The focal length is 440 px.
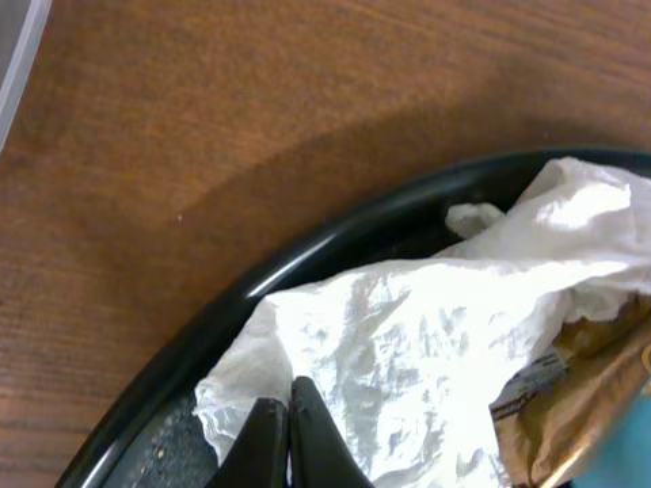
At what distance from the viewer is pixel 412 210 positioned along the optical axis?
130mm

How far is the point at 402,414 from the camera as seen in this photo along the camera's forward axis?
9.5 centimetres

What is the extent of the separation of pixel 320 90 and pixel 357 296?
7.8 centimetres

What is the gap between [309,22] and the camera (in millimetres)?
147

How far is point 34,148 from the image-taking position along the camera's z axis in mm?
120

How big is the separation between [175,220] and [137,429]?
0.058 metres

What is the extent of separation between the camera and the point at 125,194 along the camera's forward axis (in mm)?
125

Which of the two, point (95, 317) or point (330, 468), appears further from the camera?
point (95, 317)

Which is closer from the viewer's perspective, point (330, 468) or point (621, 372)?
point (330, 468)

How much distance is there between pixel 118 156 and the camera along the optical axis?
0.126 m

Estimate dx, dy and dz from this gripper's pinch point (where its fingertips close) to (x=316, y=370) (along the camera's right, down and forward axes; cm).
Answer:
(0.6, -0.6, 0.2)

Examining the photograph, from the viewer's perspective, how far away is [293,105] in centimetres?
14.2

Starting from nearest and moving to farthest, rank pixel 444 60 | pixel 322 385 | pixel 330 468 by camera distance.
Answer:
pixel 330 468 → pixel 322 385 → pixel 444 60

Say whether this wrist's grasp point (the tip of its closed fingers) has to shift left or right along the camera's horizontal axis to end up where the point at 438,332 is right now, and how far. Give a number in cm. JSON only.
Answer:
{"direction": "right", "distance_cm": 3.3}

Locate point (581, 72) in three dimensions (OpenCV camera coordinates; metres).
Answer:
(0.098, -0.066, 0.175)

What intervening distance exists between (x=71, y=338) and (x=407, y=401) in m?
0.091

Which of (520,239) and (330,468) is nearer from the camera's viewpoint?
(330,468)

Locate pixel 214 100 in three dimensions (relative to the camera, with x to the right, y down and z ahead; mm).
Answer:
(-35, -45, 136)

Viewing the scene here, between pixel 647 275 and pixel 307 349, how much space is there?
8.4 cm

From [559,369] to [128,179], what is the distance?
130 millimetres

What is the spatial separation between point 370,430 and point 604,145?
0.482 feet

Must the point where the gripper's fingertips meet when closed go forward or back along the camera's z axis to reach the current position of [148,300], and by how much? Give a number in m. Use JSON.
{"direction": "forward", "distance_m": 0.029}

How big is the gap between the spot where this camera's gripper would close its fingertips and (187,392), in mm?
34

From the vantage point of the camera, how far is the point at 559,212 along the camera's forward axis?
4.53 inches

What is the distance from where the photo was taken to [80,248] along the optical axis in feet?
0.396

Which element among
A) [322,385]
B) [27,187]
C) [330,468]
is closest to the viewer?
[330,468]

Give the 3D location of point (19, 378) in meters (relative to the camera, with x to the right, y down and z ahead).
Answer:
(-0.083, 0.037, 0.113)
